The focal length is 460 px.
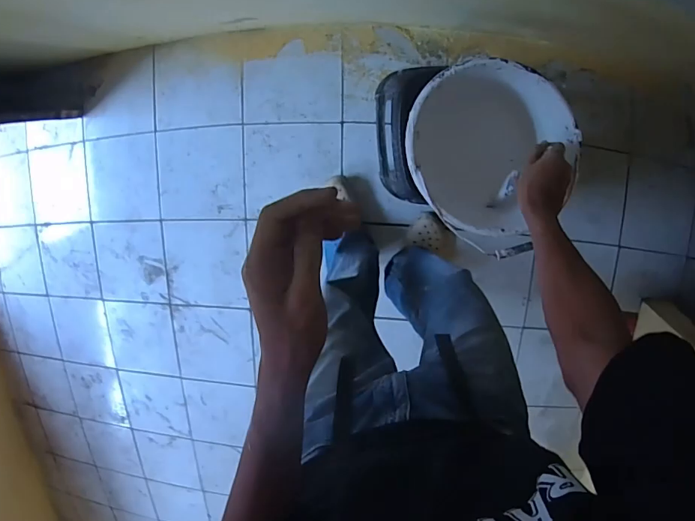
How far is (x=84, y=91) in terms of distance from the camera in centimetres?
136.8

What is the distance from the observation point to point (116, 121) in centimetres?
141.4

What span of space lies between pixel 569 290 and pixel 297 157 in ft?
3.474

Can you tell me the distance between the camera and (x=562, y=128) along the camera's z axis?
26.97 inches

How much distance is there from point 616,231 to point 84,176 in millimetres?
1873

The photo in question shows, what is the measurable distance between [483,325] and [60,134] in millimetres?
1591

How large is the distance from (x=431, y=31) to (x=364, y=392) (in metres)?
1.084

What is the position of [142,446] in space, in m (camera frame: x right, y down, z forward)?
(-0.934, 0.835, 1.819)

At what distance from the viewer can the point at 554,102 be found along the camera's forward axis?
2.151 ft

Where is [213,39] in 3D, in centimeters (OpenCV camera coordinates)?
(-40.3, -71.3, 129.2)

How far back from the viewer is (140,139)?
1.421 m

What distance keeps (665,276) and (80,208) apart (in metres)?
2.153

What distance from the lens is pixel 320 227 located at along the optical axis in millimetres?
362

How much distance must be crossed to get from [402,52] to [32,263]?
1.606 m

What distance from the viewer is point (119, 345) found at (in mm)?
1662

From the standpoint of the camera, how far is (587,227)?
1365 mm

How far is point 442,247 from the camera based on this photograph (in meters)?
1.368

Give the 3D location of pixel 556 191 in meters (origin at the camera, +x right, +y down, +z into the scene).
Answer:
(0.301, -0.106, 0.611)
